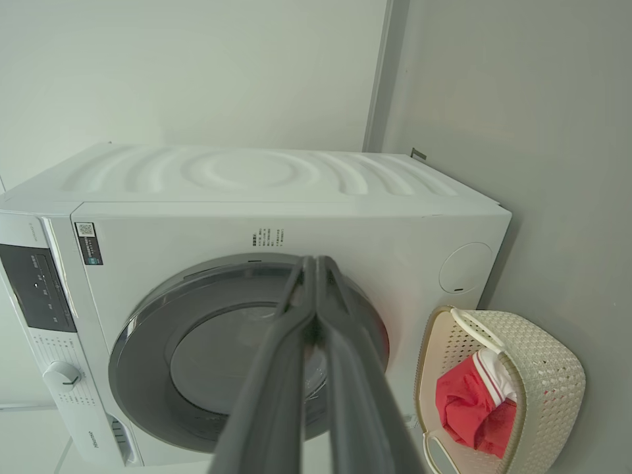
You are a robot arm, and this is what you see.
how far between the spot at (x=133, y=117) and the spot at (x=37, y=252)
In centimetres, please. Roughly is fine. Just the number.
61

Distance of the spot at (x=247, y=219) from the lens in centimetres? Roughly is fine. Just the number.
45

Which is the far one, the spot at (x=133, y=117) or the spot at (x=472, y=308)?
spot at (x=133, y=117)

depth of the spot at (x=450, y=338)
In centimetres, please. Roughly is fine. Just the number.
56

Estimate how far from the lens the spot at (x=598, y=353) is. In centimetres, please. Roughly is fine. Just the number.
42

